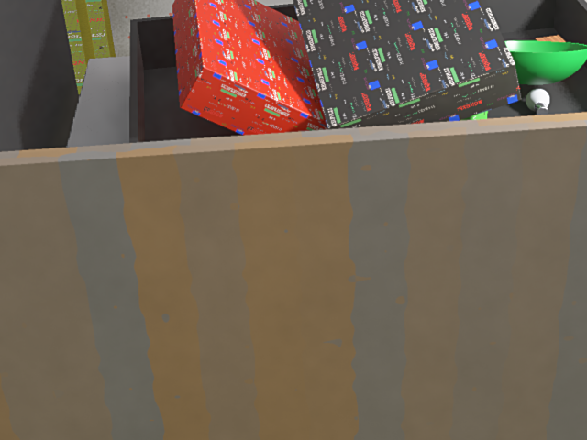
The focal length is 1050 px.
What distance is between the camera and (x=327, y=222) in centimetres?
79.8

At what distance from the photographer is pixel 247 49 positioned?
120.0 cm

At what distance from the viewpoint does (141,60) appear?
4.681ft

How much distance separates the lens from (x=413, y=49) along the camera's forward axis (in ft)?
3.770

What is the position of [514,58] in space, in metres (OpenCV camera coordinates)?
(0.259, -0.190, 1.242)

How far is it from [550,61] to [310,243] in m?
0.553

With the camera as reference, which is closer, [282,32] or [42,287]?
[42,287]

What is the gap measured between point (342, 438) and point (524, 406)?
0.160 m

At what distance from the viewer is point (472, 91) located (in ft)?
3.660

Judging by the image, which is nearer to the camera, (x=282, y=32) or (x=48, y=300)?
(x=48, y=300)

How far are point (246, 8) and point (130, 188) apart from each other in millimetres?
597

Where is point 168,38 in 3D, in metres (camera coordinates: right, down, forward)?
(-0.171, -0.248, 1.434)

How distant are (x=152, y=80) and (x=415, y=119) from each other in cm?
44.4

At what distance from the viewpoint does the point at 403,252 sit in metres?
0.817

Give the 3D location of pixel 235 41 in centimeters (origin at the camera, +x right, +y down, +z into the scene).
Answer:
(-6.7, -20.4, 120.1)

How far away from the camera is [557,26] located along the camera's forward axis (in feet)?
4.869

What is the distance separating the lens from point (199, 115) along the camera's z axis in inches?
44.26

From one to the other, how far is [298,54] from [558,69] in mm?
308

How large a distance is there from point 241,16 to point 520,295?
58.9 centimetres

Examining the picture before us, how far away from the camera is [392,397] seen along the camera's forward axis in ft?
2.965
